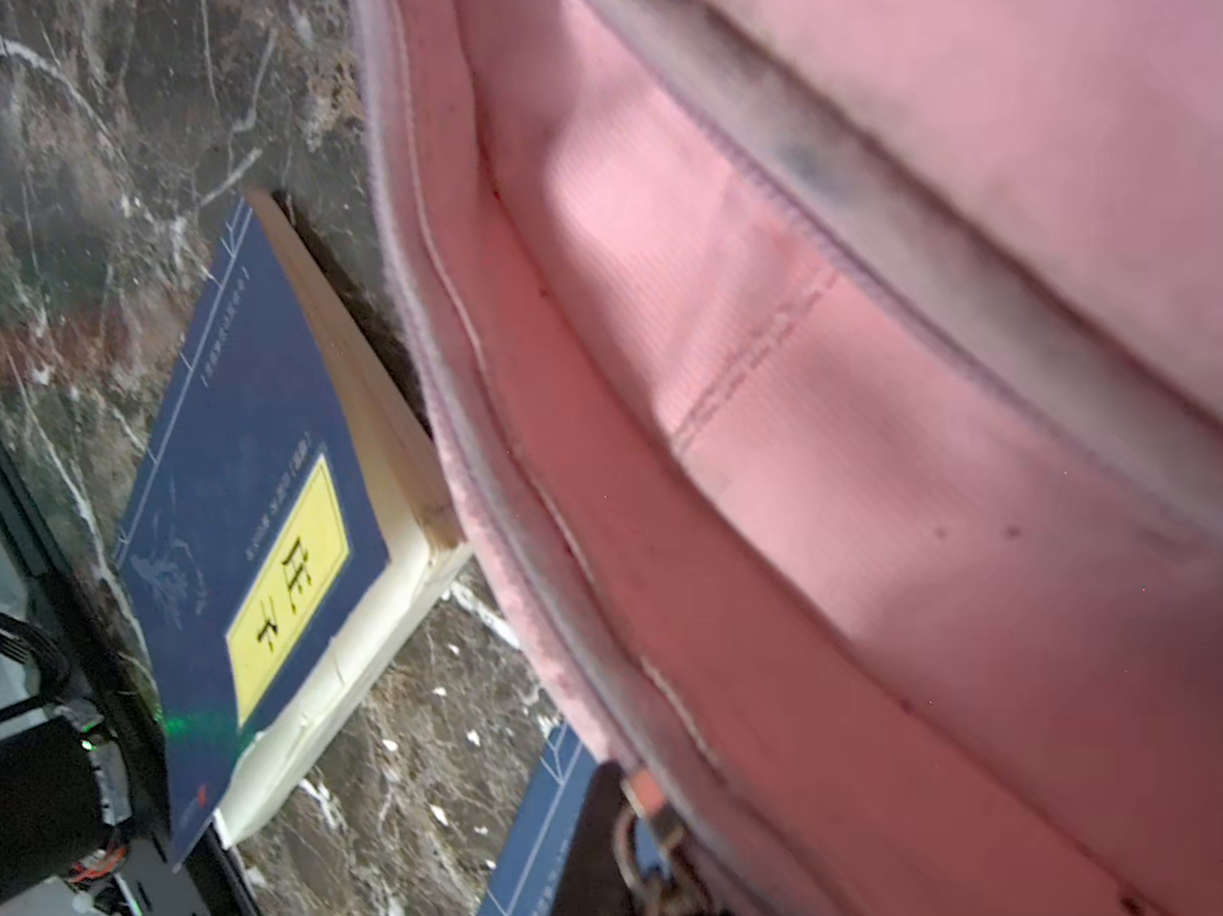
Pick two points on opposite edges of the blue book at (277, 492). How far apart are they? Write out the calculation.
True size: about 15.9 cm
Opposite edges: (226, 225), (325, 741)
Apparent size = sqrt((325 - 226)^2 + (741 - 225)^2) = 525 px
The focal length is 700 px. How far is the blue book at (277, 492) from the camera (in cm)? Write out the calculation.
Distance = focal length * true size / apparent size = 700 * 15.9 / 525 = 21.2 cm
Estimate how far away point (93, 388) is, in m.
0.318
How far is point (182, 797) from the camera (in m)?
0.254
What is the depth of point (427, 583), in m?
0.184
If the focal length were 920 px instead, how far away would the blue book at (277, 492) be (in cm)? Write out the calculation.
Distance = focal length * true size / apparent size = 920 * 15.9 / 525 = 27.9 cm
